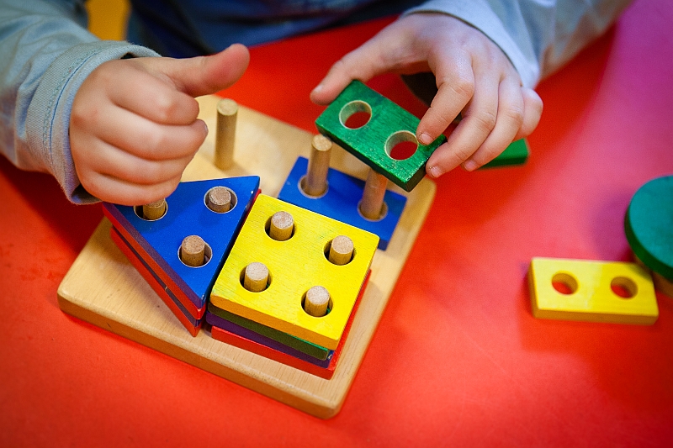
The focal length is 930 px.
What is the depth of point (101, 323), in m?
0.459
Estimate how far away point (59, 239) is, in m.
0.485
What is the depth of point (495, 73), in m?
0.503
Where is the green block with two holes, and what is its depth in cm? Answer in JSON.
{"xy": [378, 133], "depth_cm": 47.1}
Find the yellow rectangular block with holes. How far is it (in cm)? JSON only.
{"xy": [294, 273], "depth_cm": 43.9}
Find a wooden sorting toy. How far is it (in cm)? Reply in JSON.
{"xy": [164, 333], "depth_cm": 45.0}
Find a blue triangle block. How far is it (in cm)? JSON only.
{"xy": [183, 226], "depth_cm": 45.1}
